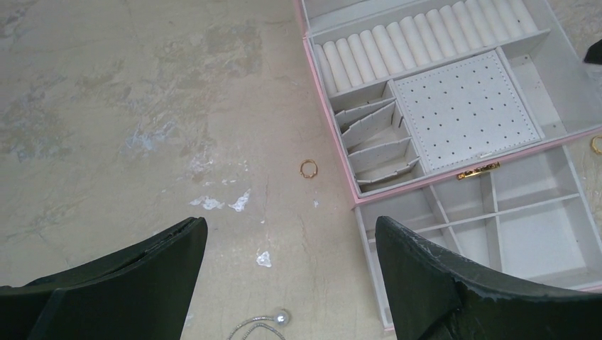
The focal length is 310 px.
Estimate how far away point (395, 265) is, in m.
0.116
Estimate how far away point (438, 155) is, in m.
0.270
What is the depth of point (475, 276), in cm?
7.6
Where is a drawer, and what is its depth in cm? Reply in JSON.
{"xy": [456, 88], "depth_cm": 28.2}
